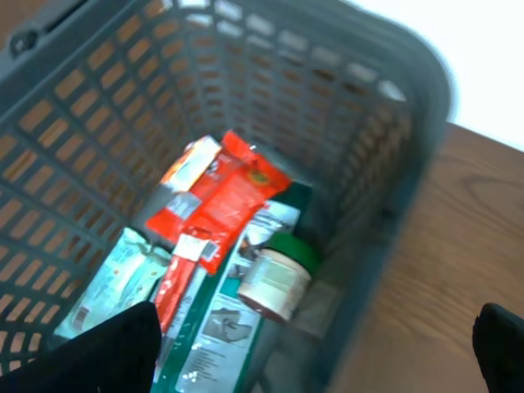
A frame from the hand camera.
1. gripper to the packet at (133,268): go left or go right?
Left.
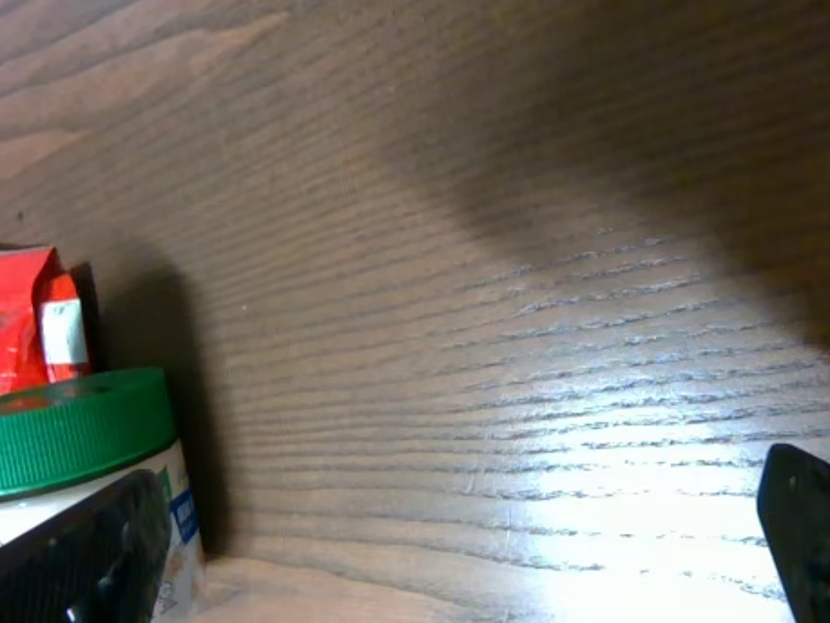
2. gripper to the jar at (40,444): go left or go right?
Left.
